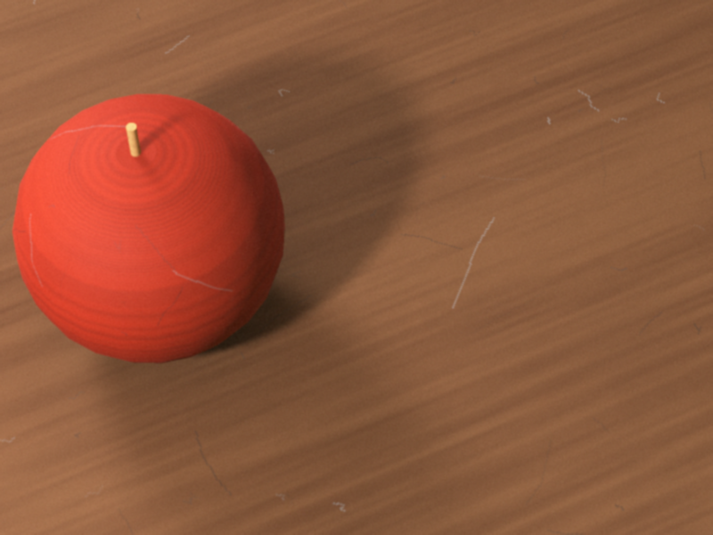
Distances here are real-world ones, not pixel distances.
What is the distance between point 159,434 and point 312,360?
0.045 m

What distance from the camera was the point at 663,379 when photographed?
1.868ft

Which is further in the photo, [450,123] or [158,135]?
[450,123]

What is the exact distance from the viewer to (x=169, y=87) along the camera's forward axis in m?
0.630

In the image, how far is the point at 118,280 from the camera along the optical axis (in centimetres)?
53.0

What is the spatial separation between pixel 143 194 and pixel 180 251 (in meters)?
0.017

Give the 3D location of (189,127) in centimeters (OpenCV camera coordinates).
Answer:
(-4.2, -3.5, 54.3)

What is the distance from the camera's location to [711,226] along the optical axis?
23.49 inches

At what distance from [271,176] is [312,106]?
2.86 inches

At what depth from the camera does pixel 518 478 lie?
0.554 m

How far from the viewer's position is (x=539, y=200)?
0.603m

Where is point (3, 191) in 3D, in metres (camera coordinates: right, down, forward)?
(-0.099, -0.021, 0.611)

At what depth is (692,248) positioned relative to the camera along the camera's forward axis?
593 mm

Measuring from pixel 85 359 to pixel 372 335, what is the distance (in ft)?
0.251

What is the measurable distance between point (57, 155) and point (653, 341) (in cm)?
16.4

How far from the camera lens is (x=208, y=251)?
533 mm

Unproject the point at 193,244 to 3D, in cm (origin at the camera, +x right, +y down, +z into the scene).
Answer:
(-4.0, -0.6, 53.1)

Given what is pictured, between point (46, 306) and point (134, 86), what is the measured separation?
10.4 cm

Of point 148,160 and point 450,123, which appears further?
point 450,123

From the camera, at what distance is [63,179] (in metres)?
0.537
